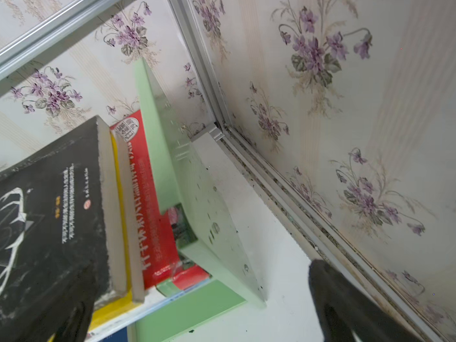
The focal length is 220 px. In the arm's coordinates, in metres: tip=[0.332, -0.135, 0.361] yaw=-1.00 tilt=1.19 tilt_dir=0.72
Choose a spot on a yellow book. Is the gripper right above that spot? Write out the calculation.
Yellow book: pixel (133, 299)
Going straight down, the gripper lands at: (275, 324)
Gap right in the image ≈ -0.053 m
Gap up in the image ≈ -0.004 m
Image right, in the arm's axes = (cos(yaw), sin(yaw)) = (cos(-1.00), sin(-1.00)) = (0.540, -0.841)
Image up, in the arm's axes = (-sin(yaw), cos(yaw)) = (0.841, 0.540)
Move = gap right * image right + gap up * image up = -0.053 * (0.540, -0.841) + (-0.004) * (0.841, 0.540) = (-0.032, 0.042) m
Goal = tip + move = (0.332, -0.135) + (-0.032, 0.042) = (0.300, -0.093) m
Distance to move = sqrt((-0.032)^2 + 0.042^2) = 0.053 m
Lined up (within 0.02 m)? 0.053 >= 0.02, so no
